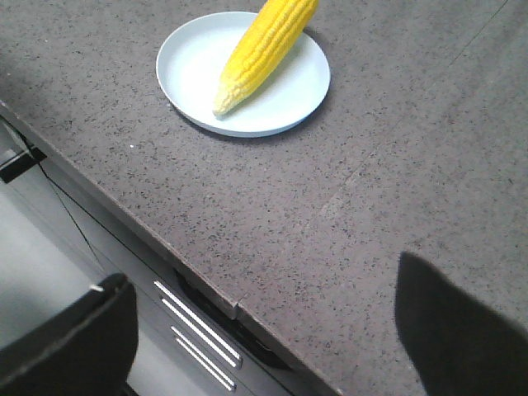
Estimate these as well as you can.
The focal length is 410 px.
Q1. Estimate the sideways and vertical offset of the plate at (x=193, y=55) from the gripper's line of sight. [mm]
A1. 83 left and 50 up

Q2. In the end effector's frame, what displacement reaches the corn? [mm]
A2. 9 right, 77 up and 351 forward

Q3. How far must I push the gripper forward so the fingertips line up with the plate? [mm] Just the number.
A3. 387

